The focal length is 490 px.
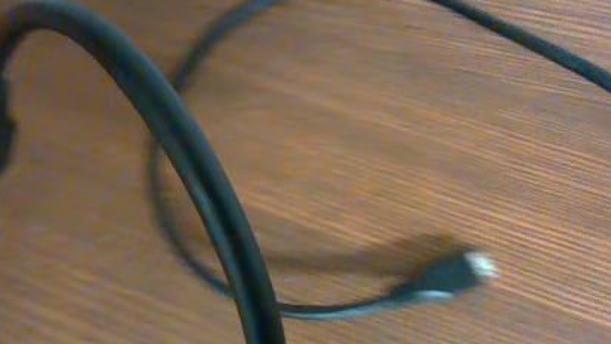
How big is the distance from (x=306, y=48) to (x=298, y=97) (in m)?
0.03

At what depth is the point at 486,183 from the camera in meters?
0.21

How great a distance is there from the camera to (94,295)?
21.7 cm

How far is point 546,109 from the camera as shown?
0.714 ft

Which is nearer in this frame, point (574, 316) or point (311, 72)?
point (574, 316)

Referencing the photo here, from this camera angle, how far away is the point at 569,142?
0.21 metres

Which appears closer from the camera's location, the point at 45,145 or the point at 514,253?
the point at 514,253

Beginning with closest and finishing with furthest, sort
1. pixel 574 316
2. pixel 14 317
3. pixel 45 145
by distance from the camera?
pixel 574 316
pixel 14 317
pixel 45 145

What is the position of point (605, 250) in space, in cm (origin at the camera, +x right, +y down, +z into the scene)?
(12.2, 3.2, 20.0)

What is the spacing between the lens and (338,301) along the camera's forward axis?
20.5 centimetres

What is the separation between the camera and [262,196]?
0.724ft

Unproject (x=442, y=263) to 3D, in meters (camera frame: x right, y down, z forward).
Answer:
(0.056, 0.038, 0.200)

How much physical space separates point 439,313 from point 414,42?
0.12 m

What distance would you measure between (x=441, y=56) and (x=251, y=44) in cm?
9.0

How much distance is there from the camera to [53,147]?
0.782ft

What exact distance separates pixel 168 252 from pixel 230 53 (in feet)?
0.33

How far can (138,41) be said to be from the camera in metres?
0.25

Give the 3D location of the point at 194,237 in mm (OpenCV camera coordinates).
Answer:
(-51, 30, 219)

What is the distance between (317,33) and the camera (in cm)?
23.9

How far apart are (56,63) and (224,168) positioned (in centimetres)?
11.0

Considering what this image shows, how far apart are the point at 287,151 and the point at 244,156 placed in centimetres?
2.0

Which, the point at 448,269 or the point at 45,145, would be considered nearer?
the point at 448,269

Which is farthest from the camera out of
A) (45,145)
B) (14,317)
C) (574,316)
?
(45,145)
